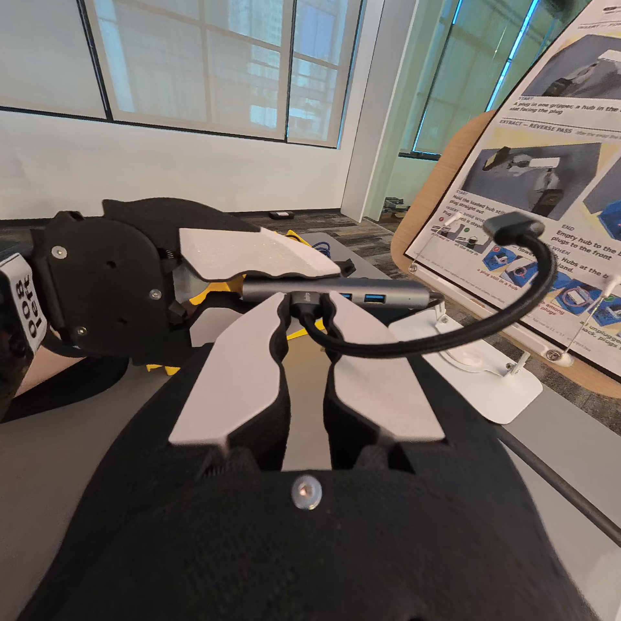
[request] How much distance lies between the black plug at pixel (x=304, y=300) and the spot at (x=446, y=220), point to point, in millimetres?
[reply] Approximately 338 mm
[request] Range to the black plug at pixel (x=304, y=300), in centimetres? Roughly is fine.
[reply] Approximately 13 cm
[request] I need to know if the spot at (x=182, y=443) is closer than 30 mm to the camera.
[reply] No
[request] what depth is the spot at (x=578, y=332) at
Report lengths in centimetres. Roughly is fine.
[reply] Approximately 26 cm
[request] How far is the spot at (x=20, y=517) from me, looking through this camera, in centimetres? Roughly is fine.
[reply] Approximately 22 cm
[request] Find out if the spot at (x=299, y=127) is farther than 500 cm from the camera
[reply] No
